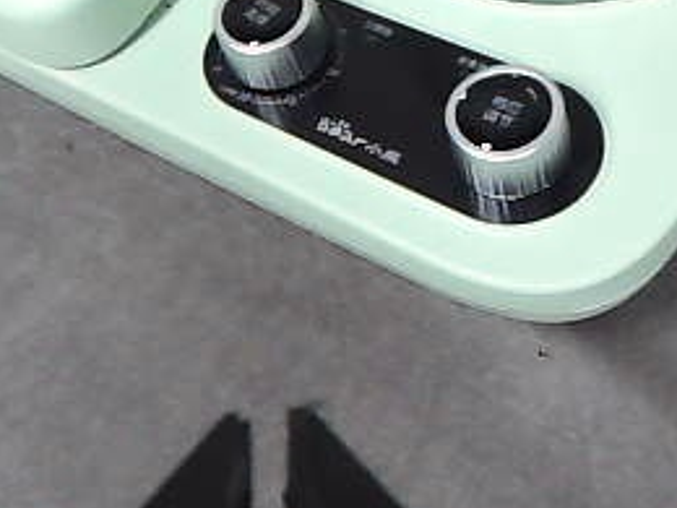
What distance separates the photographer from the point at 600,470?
0.349 meters

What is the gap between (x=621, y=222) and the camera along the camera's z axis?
0.323 meters

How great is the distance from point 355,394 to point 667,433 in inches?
3.66

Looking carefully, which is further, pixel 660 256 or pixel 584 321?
pixel 584 321

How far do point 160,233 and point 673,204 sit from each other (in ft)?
0.600

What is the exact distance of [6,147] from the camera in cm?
45.6

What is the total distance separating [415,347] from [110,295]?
0.366ft

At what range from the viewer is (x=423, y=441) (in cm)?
36.4

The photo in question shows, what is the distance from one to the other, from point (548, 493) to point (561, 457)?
1.2 cm

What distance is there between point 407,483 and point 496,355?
0.048 meters

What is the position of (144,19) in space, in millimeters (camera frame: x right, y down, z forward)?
(-66, -79, 390)

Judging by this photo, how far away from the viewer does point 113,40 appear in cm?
38.6

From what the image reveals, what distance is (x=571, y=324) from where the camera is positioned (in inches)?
14.61

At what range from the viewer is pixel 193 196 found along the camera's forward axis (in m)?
0.425

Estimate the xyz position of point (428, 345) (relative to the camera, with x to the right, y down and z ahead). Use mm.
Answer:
(28, 29, 378)

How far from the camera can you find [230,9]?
1.200ft

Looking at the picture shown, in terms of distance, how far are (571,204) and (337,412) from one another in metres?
0.103

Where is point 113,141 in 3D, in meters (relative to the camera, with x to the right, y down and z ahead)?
(-0.087, -0.043, 0.445)

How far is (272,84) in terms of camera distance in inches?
14.28
